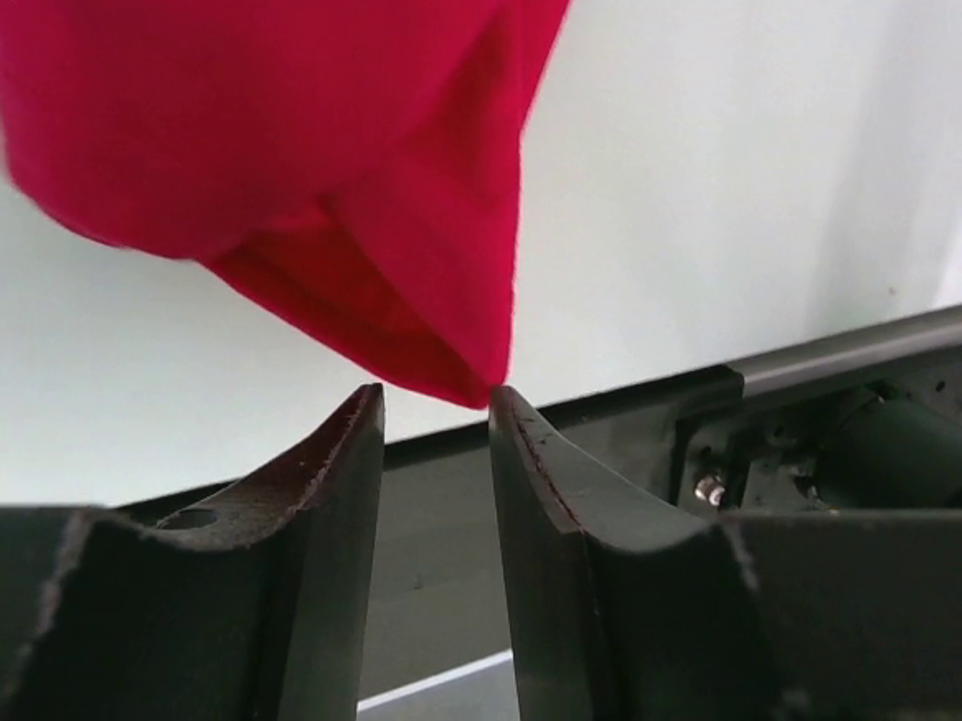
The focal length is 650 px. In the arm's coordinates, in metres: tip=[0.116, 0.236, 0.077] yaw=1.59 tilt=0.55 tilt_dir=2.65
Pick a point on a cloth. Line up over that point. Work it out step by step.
Cloth: pixel (212, 111)
Going straight down, the gripper lands at: (397, 334)
Gap right in the image ≈ -0.041 m
Gap up in the image ≈ 0.064 m
Image right, in the arm's axes = (cos(yaw), sin(yaw)) = (cos(1.59), sin(1.59)) = (-0.019, 1.000)
Image up, in the arm's axes = (-sin(yaw), cos(yaw)) = (-1.000, -0.019)
Move = gap right × image right + gap up × image up = -0.041 × (-0.019, 1.000) + 0.064 × (-1.000, -0.019) = (-0.063, -0.042) m
Target = tip + move = (0.116, 0.236) + (-0.063, -0.042) = (0.053, 0.194) m
Distance to move = √((-0.063)² + (-0.042)²) = 0.076 m
Lined up to begin with (within 0.02 m)? 0.076 ≥ 0.02, so no
